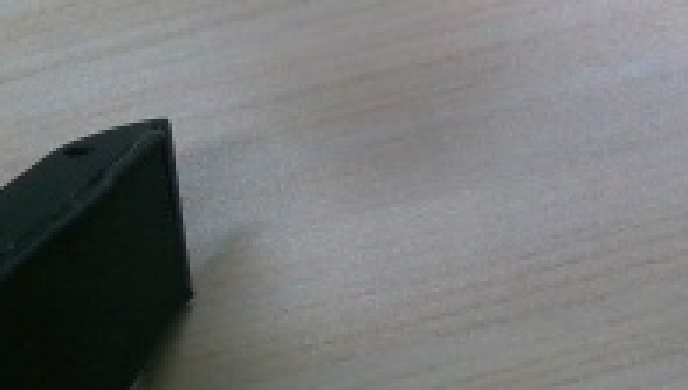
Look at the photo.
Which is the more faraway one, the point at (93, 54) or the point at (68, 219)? The point at (93, 54)
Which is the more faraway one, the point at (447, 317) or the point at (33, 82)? The point at (33, 82)
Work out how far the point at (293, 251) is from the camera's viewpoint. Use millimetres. 104 millimeters
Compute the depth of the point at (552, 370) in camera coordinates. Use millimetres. 93 millimeters
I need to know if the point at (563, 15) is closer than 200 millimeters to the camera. Yep
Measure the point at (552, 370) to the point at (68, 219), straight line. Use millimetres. 57 millimeters
